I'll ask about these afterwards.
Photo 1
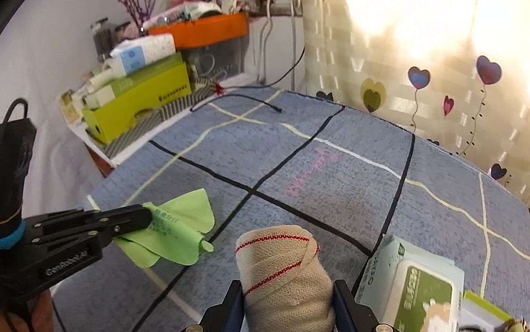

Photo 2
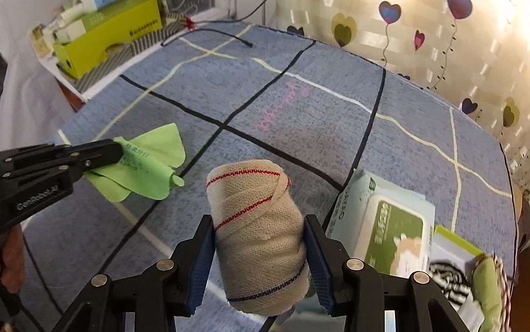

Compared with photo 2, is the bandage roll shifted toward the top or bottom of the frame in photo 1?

bottom

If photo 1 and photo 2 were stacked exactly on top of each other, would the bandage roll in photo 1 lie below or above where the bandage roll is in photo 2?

below

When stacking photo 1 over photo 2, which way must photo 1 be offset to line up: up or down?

up

